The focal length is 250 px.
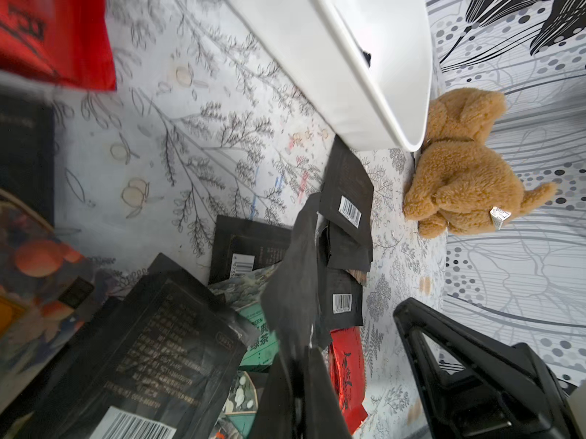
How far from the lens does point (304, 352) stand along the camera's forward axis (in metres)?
0.09

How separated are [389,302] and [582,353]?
1.552 ft

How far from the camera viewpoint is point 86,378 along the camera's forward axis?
0.323 feet

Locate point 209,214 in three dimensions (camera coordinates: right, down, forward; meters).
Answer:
(-0.051, -0.003, 0.152)

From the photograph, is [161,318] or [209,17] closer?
[161,318]

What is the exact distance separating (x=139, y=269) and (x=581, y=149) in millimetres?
899

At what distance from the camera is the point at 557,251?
55.0 centimetres

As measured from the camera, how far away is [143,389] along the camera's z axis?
0.369ft

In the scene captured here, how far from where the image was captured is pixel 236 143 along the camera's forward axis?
0.547 feet

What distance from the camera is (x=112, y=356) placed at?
105 mm

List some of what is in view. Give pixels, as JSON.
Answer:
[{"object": "crumpled dark strip", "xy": [296, 289]}]

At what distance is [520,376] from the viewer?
15.3 cm

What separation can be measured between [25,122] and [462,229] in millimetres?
480

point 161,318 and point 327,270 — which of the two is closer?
point 161,318

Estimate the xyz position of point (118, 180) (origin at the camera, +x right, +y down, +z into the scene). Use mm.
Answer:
(-83, -18, 118)

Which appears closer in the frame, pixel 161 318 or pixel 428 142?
pixel 161 318

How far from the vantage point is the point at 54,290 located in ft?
0.30
